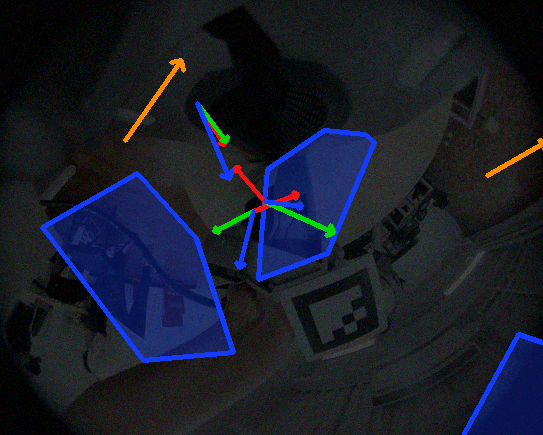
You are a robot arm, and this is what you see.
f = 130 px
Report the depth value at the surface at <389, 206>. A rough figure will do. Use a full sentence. The depth of the surface at <389, 206> is 54 cm.
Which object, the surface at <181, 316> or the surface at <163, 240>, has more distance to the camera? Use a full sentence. Comparing how far the surface at <181, 316> and the surface at <163, 240> are from the camera, the farther is the surface at <181, 316>.
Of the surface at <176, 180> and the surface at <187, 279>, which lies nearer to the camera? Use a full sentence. Checking the surface at <176, 180> against the surface at <187, 279>, the one with less depth is the surface at <176, 180>.
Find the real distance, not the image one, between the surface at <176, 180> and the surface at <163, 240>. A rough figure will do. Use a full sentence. The actual distance between the surface at <176, 180> and the surface at <163, 240> is close to 76 cm.
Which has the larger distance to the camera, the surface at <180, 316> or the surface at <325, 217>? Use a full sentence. Of the surface at <180, 316> and the surface at <325, 217>, the camera is farther from the surface at <180, 316>.
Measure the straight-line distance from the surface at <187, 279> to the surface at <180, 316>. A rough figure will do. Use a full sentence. The Euclidean distance from the surface at <187, 279> to the surface at <180, 316> measures 67 cm.
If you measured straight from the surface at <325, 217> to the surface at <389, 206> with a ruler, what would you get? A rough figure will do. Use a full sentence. The Euclidean distance from the surface at <325, 217> to the surface at <389, 206> measures 53 cm.
